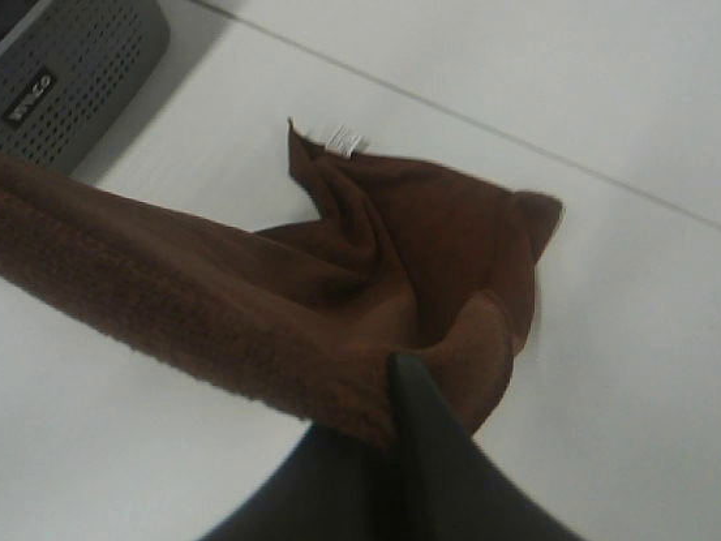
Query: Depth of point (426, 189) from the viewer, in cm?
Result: 55.9 centimeters
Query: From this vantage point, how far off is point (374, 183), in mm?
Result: 563 millimeters
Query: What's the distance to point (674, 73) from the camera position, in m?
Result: 0.587 meters
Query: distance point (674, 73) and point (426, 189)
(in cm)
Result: 25.7 centimeters
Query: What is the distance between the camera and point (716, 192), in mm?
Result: 542 millimeters
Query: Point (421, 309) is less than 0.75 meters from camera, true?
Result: Yes
